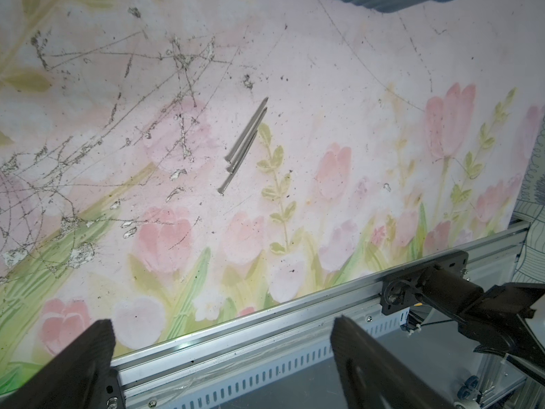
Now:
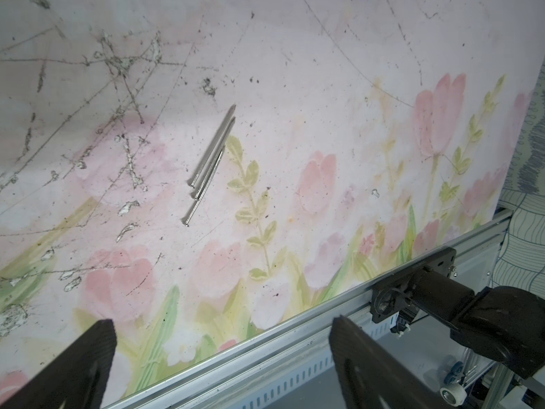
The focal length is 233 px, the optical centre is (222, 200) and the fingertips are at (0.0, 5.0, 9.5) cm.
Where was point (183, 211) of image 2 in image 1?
[220, 182]
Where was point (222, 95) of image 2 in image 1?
[257, 89]
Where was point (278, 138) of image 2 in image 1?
[301, 128]
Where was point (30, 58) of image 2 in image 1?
[123, 52]
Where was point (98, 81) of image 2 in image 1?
[166, 72]
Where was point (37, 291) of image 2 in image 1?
[103, 234]
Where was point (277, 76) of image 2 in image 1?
[303, 76]
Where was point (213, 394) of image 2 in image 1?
[231, 357]
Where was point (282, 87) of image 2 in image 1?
[306, 86]
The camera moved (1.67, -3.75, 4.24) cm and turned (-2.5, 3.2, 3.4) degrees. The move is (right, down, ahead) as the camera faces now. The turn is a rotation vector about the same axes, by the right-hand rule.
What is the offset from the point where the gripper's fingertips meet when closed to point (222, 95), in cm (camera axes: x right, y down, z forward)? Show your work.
Match in image 1: (257, 89)
Lens distortion: small, but non-square pixels can throw off triangulation
Estimated depth ≈ 19.2 cm
Right of the camera ≈ 0.0 cm
Down from the camera ≈ -8.1 cm
From the fingertips = (right, down, depth) - fingertips = (0.0, -8.1, 19.2) - (0.0, 5.0, 9.5) = (0.0, -13.1, 9.7) cm
Between the fingers? no
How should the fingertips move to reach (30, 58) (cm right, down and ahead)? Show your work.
Match in image 1: (123, 52)
Lens distortion: small
Without the rotation = (123, 52) rotated by (2.5, -3.2, -3.4) degrees = (95, 40)
Shift in x = 95 - 30 = 65 px
Pixels from centre = 95 - 222 = -127 px
Depth = (focal length * move right - pixels from centre * move ahead) / shift = (233 * 1.67 - (-127) * 4.24) / 65 = (389.11 - (-538.48)) / 65 = 927.59 / 65 = 14.3 cm
Right of the camera ≈ -11.8 cm
Down from the camera ≈ -8.2 cm
From the fingertips = (right, down, depth) - fingertips = (-11.8, -8.2, 14.3) - (0.0, 5.0, 9.5) = (-11.8, -13.2, 4.8) cm
Between the fingers? no
